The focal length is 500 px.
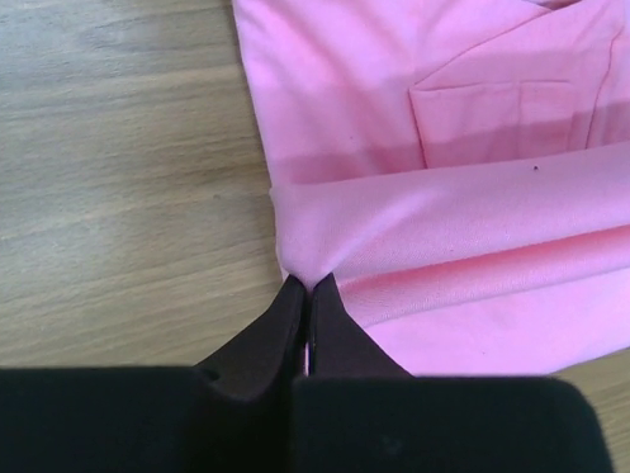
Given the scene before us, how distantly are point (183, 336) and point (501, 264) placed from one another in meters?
0.145

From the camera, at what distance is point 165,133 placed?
7.67 inches

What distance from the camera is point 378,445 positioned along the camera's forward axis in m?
0.031

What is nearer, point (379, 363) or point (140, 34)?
point (379, 363)

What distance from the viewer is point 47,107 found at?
18.1 centimetres

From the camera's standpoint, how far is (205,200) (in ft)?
0.689

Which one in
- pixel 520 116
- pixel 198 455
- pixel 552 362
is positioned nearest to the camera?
pixel 198 455

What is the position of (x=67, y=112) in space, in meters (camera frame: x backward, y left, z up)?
(-0.183, 0.091, 0.046)

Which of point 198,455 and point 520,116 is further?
point 520,116

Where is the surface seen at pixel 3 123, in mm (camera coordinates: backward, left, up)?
(-180, 112, 41)

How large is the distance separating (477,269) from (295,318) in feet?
0.301

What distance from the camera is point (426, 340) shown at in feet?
0.765

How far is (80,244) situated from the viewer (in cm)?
20.4

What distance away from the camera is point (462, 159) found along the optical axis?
0.719 ft

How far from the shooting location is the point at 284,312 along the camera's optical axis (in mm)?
108

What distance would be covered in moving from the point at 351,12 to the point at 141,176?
0.105 metres

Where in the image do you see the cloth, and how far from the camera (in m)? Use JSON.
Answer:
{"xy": [493, 220], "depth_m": 0.162}

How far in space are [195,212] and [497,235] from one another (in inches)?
4.77
